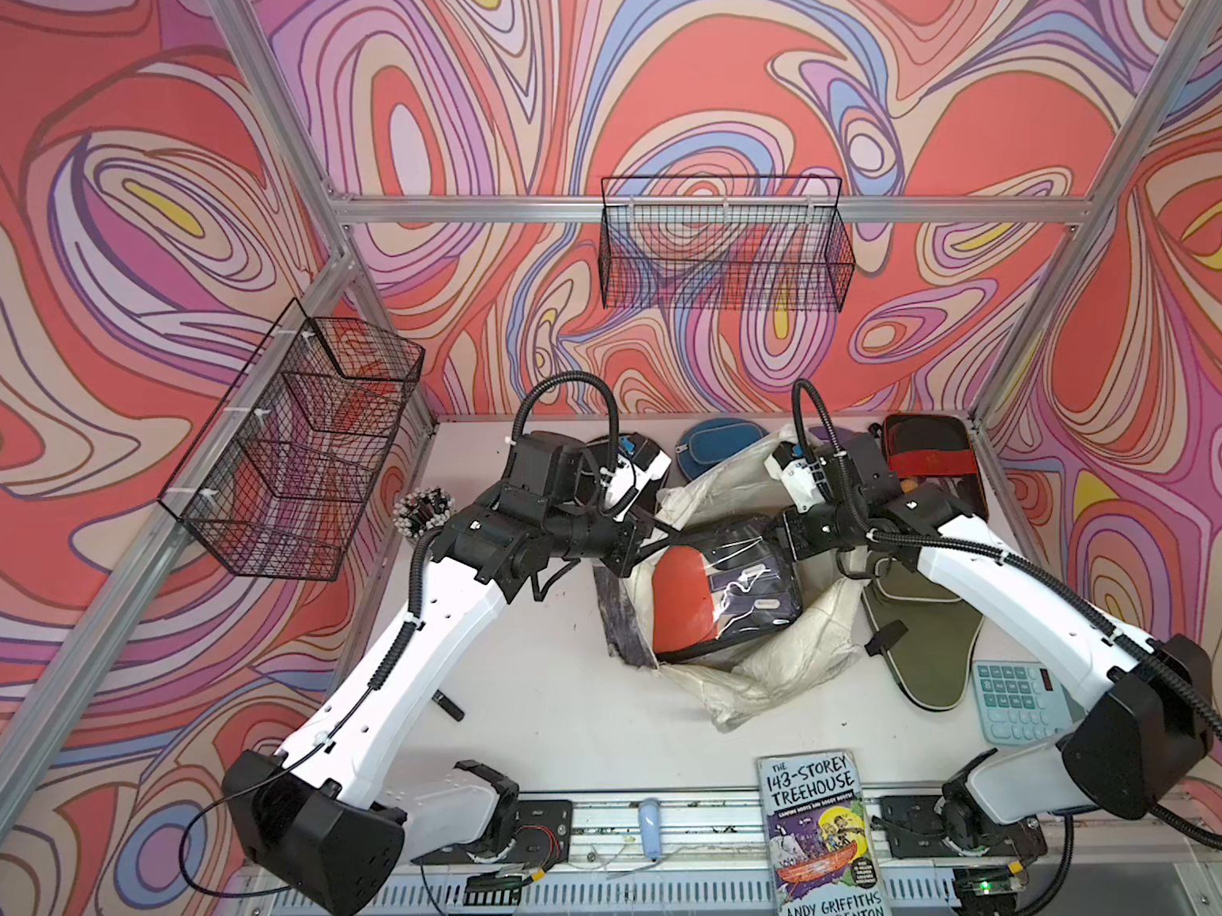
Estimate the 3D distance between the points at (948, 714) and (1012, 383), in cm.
67.9
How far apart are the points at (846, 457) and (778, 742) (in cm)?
44.6
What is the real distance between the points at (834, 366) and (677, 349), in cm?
32.1
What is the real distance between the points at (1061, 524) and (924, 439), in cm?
27.6
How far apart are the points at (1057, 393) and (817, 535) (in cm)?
64.6
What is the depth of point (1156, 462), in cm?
80.5
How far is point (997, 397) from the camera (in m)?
1.198
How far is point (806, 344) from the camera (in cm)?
113.3
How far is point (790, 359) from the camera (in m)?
1.163
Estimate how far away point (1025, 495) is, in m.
1.115
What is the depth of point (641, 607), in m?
0.693
